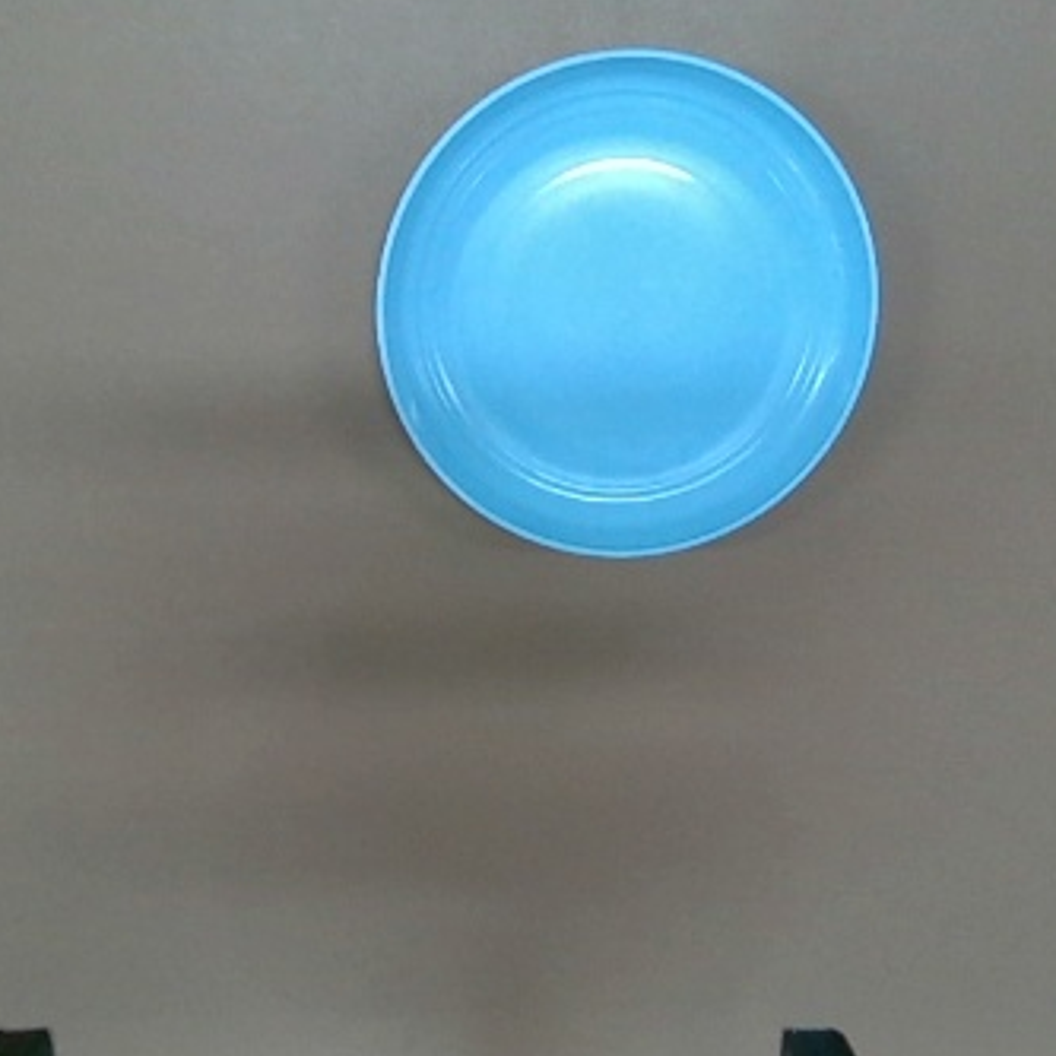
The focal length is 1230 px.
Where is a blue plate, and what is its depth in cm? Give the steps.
Location: (626, 290)
Edge pixels: (627, 52), (627, 553)
Apparent size = 553 - 52 = 501 px
Actual size ~ 19.5 cm
Depth = focal length * actual size / apparent size = 1230 * 19.5 / 501 = 47.9 cm
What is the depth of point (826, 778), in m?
0.580
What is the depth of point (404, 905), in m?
0.602
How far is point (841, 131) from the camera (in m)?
0.482
